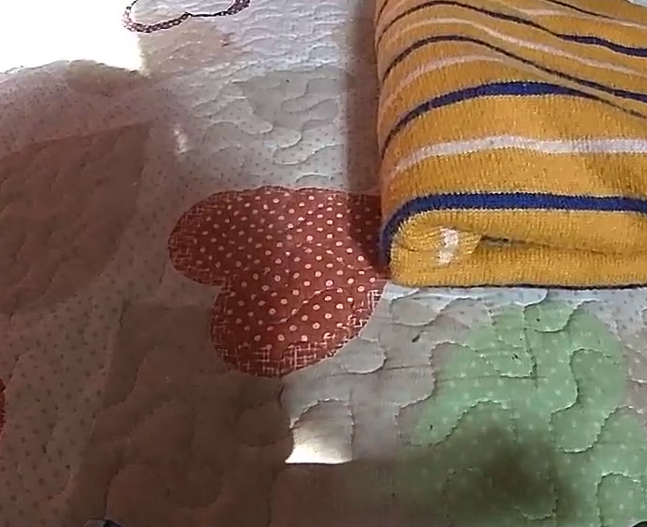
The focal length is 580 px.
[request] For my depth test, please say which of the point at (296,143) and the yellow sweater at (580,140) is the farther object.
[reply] the point at (296,143)
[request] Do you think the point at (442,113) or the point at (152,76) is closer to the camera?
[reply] the point at (442,113)
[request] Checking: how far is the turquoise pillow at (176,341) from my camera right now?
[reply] I don't see any turquoise pillow in this image.
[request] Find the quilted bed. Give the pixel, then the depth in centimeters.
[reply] (287,439), 16 cm
